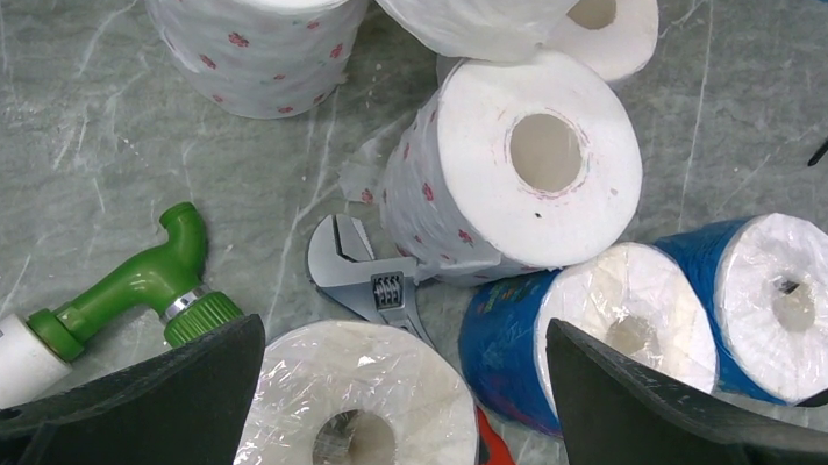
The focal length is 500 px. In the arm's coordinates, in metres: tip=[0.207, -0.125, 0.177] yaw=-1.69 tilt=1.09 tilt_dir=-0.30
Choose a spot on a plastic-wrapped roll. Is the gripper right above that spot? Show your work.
Plastic-wrapped roll: pixel (764, 266)
Going straight down, the gripper lands at: (356, 335)
Offset right in the picture ≈ 0.234 m
Offset up in the picture ≈ 0.044 m
Picture right, in the arm's axes = (cos(yaw), sin(yaw)) = (cos(-1.69), sin(-1.69)) = (-0.119, -0.993)
Picture up, in the arm's axes = (-sin(yaw), cos(yaw)) = (0.993, -0.119)
Move = offset right × picture right + offset up × picture up = 0.234 × (-0.119, -0.993) + 0.044 × (0.993, -0.119) = (0.016, -0.238) m
Target = tip + move = (0.207, -0.125) + (0.016, -0.238) = (0.223, -0.363) m
Length of the move = √(0.016² + (-0.238)²) = 0.239 m
Lined up (within 0.02 m)? 0.239 ≥ 0.02, so no
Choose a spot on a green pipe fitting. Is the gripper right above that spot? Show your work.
Green pipe fitting: pixel (155, 280)
Going straight down, the gripper lands at: (356, 335)
Offset right in the picture ≈ -0.090 m
Offset up in the picture ≈ 0.028 m
Picture right, in the arm's axes = (cos(yaw), sin(yaw)) = (cos(-1.69), sin(-1.69)) = (-0.119, -0.993)
Picture up, in the arm's axes = (-sin(yaw), cos(yaw)) = (0.993, -0.119)
Move = offset right × picture right + offset up × picture up = -0.090 × (-0.119, -0.993) + 0.028 × (0.993, -0.119) = (0.039, 0.086) m
Target = tip + move = (0.207, -0.125) + (0.039, 0.086) = (0.246, -0.039) m
Length of the move = √(0.039² + 0.086²) = 0.094 m
Lined up (within 0.02 m)? 0.094 ≥ 0.02, so no
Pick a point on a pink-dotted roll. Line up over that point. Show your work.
Pink-dotted roll: pixel (258, 42)
Going straight down, the gripper lands at: (356, 335)
Offset right in the picture ≈ -0.048 m
Offset up in the picture ≈ 0.133 m
Picture right, in the arm's axes = (cos(yaw), sin(yaw)) = (cos(-1.69), sin(-1.69)) = (-0.119, -0.993)
Picture up, in the arm's axes = (-sin(yaw), cos(yaw)) = (0.993, -0.119)
Move = offset right × picture right + offset up × picture up = -0.048 × (-0.119, -0.993) + 0.133 × (0.993, -0.119) = (0.138, 0.032) m
Target = tip + move = (0.207, -0.125) + (0.138, 0.032) = (0.345, -0.093) m
Length of the move = √(0.138² + 0.032²) = 0.142 m
Lined up to begin with (within 0.02 m)? 0.142 ≥ 0.02, so no
